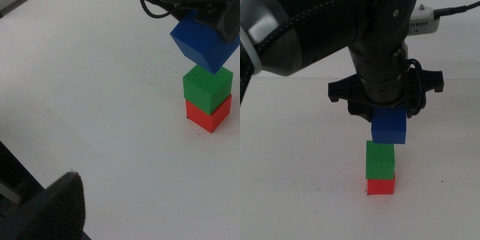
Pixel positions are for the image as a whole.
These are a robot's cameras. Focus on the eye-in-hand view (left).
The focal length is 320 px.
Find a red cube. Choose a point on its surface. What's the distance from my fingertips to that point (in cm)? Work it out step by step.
Where the fingertips would meet: at (178, 200), depth ≈ 11.9 cm
Red cube: at (208, 116), depth ≈ 46.4 cm
Ahead = object depth - fingertip depth = 46.4 - 11.9 = 34.5 cm
Right of the fingertips ≈ 6.5 cm
Down from the fingertips ≈ -2.9 cm
Straight-line distance = √(ahead² + right² + down²) = √(34.5² + 6.5² + (-2.9)²) = 35.2 cm
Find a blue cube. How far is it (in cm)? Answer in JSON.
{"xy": [206, 44], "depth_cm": 31.0}
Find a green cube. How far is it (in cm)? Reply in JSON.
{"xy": [207, 87], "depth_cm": 42.5}
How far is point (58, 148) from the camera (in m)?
0.508
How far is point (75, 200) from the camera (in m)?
0.108
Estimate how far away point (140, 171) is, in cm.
47.4
